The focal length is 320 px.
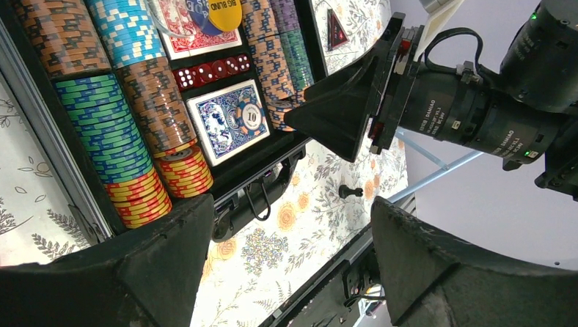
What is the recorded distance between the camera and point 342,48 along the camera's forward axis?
0.555 metres

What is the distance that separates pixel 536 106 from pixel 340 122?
136mm

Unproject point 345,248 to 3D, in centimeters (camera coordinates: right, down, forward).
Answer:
(9.9, 15.1, 55.6)

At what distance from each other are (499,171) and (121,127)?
782mm

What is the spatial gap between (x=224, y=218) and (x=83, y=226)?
0.117 meters

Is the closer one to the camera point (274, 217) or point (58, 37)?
point (58, 37)

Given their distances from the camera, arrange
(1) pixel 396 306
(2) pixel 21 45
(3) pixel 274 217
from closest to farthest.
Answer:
(1) pixel 396 306
(2) pixel 21 45
(3) pixel 274 217

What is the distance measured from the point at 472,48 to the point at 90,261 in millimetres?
804

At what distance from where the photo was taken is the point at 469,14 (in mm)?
666

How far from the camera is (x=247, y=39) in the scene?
340 mm

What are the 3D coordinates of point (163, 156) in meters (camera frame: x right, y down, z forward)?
(-0.101, -0.006, 0.255)

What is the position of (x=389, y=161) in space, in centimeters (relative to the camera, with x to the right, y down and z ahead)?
(22.9, -0.4, 71.7)

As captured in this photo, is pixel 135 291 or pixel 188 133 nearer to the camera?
pixel 135 291

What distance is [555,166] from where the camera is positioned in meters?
0.225

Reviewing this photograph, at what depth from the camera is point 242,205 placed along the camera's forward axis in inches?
13.43

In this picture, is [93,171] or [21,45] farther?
[93,171]

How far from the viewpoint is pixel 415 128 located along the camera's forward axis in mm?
255

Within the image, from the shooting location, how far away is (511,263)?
0.229ft

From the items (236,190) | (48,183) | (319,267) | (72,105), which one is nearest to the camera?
(72,105)

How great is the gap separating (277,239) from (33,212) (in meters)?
0.262

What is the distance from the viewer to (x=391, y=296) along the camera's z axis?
0.115 m

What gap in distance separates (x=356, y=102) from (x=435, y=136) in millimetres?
70

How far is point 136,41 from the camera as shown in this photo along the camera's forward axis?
0.741 ft
